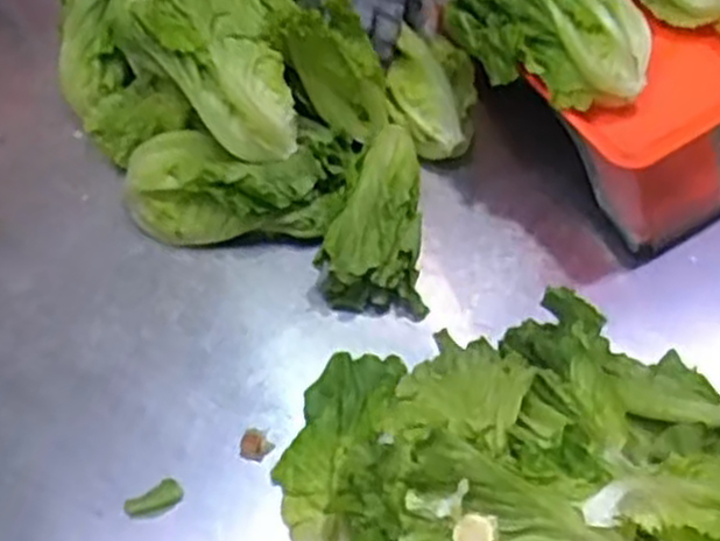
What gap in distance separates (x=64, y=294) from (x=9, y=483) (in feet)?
0.492

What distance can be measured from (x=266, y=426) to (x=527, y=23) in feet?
1.136

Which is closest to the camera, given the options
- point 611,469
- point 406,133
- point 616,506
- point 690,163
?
point 616,506

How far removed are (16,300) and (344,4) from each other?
1.130 ft

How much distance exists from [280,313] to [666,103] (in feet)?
1.096

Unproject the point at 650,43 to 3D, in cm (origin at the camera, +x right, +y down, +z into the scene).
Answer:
(21.0, -16.4, 66.3)

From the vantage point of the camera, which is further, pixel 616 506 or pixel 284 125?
pixel 284 125

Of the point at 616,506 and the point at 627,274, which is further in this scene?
the point at 627,274

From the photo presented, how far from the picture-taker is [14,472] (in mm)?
676

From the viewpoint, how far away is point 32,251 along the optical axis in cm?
75.6

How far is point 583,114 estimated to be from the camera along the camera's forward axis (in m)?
0.662

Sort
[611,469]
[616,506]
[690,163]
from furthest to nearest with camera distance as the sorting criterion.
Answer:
1. [690,163]
2. [611,469]
3. [616,506]

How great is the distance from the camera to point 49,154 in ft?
2.625

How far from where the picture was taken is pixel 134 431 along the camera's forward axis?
68.2 cm

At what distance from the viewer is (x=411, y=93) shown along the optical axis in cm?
76.2

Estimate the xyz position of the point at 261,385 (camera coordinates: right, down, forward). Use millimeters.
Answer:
(-74, 86, 707)

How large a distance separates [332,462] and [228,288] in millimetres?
177

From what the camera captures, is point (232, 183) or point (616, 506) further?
point (232, 183)

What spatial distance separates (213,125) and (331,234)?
0.427 ft

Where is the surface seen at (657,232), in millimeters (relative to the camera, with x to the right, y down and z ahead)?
(227, -29, 704)

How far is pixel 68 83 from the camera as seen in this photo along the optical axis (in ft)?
2.608

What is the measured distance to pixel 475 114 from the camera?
2.533 feet

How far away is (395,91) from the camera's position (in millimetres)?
775
